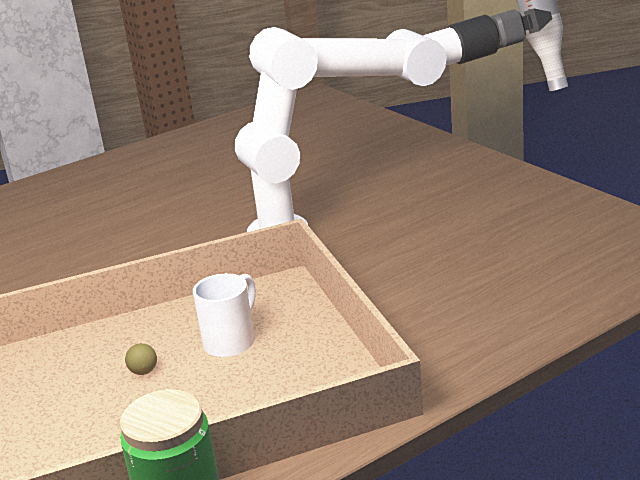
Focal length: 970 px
- Estimate the camera's range to the ball located at (141, 359). Report lengths in feet.
= 3.9
- I'd like the distance from the camera to the jar located at (167, 438). Report lengths in feet.
= 2.9
- Which is closer: pixel (584, 399), the mug located at (225, 315)?
= mug located at (225, 315)
- Along the viewing direction, how far away is the bottle located at (547, 41)? Report lengths in feet.
= 5.0
- Can you tell how far pixel (153, 140) is from the camera? Report lengths in feet.
= 6.4
- What is the distance between the camera and pixel (196, 274)? Report lengths in feet.
= 4.5
